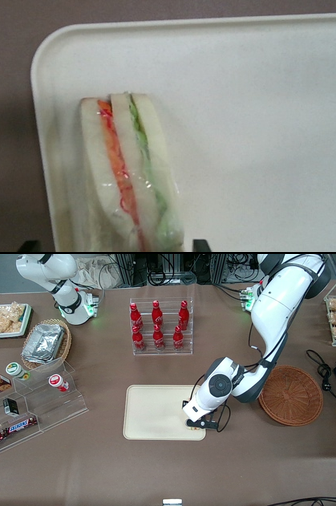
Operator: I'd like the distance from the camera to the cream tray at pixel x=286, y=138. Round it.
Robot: 25 centimeters
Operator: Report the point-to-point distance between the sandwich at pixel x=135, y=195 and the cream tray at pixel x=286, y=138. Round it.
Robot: 15 centimeters
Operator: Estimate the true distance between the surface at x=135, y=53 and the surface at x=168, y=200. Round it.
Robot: 11 centimeters
